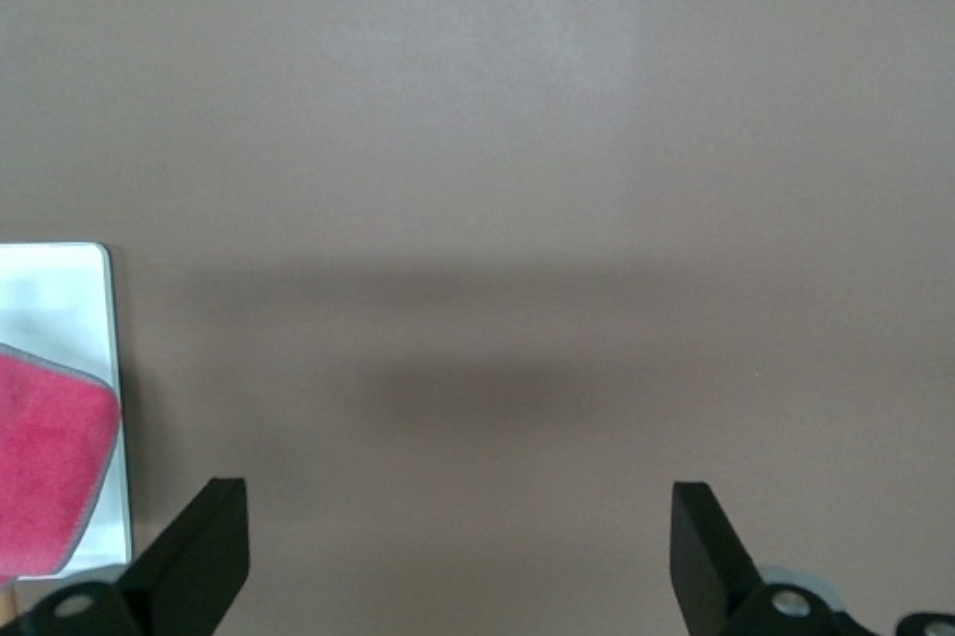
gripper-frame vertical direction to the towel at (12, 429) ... down
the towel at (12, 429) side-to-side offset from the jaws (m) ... 0.265 to the left
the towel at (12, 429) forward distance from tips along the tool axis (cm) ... 22.2
